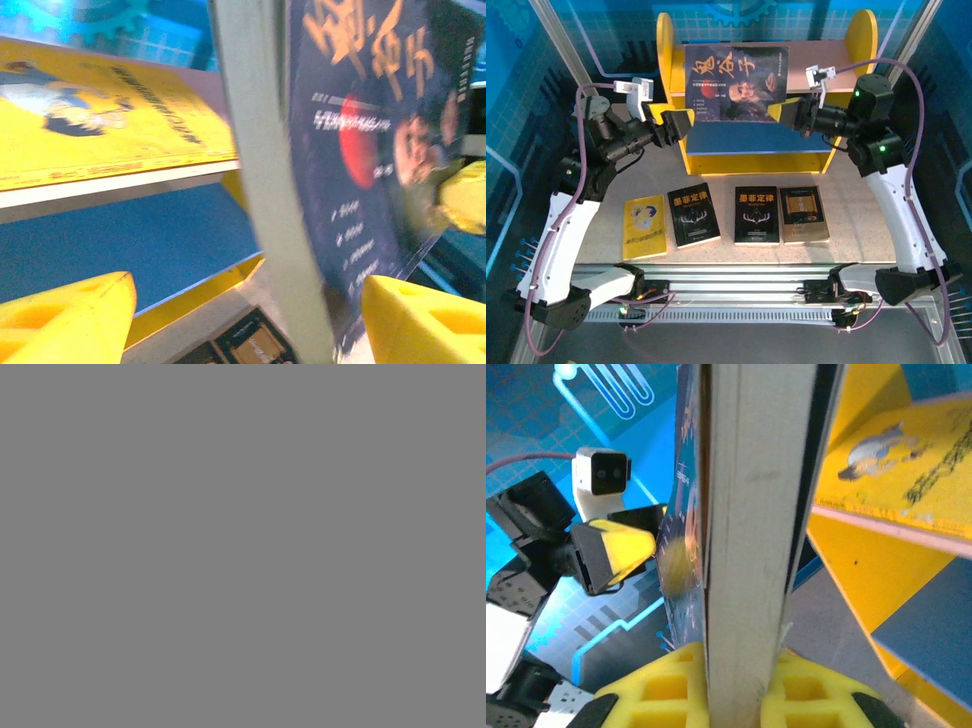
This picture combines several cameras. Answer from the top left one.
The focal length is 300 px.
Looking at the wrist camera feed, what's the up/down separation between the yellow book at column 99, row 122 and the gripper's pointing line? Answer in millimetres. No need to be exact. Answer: Up 15 mm
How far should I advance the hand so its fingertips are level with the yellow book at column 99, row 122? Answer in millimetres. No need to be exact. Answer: 138 mm
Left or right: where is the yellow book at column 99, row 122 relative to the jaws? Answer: Left
